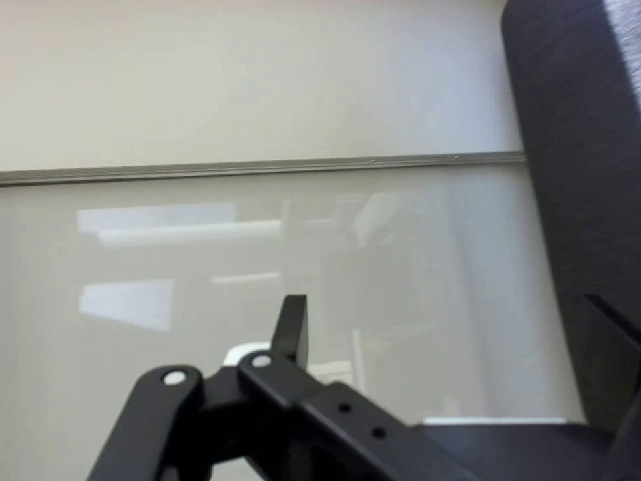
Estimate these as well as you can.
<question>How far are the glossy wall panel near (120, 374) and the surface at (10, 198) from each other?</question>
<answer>35.4 cm</answer>
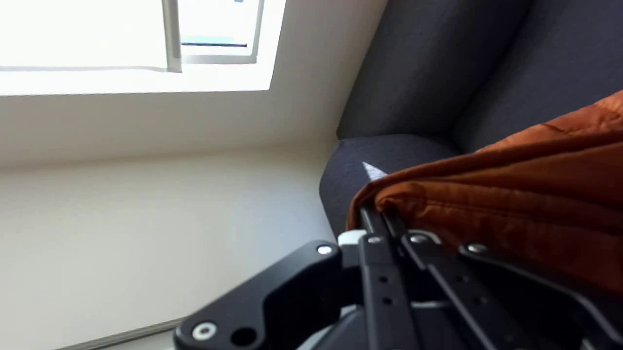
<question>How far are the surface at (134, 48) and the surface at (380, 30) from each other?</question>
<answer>70.4 cm</answer>
